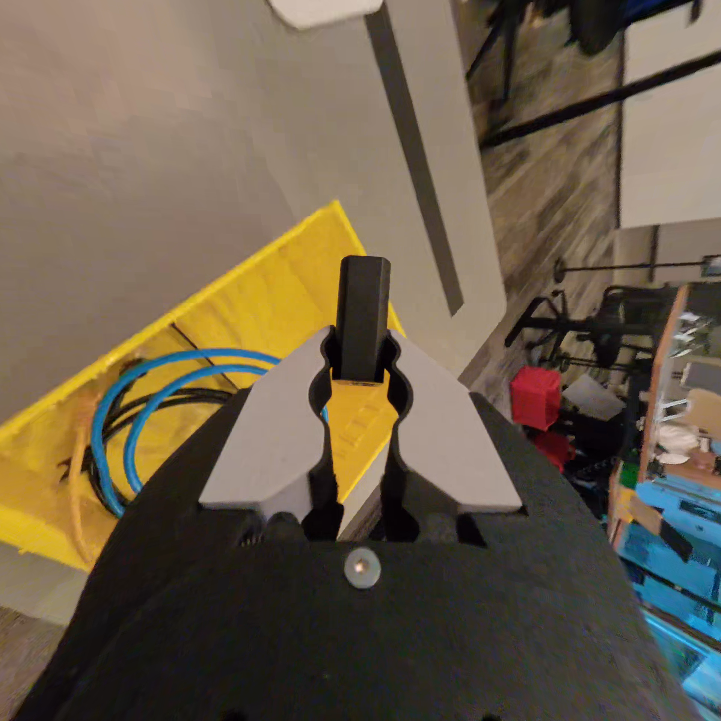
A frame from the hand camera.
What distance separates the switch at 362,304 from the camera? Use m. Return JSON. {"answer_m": 0.120}
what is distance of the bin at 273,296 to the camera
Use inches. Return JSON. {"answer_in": 12.3}
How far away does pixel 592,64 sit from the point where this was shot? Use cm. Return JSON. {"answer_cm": 250.3}
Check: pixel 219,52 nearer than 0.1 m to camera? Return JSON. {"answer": false}
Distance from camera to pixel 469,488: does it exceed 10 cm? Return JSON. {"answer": false}
